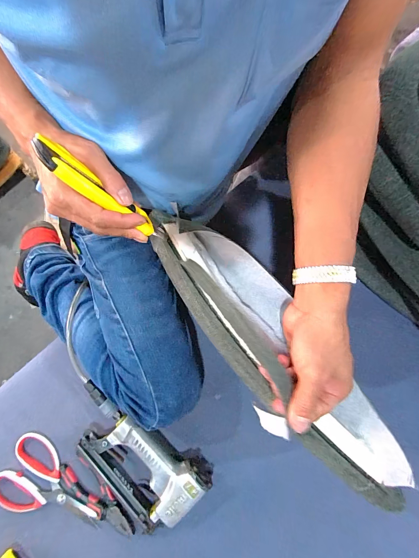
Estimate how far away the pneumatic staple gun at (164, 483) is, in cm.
45.0
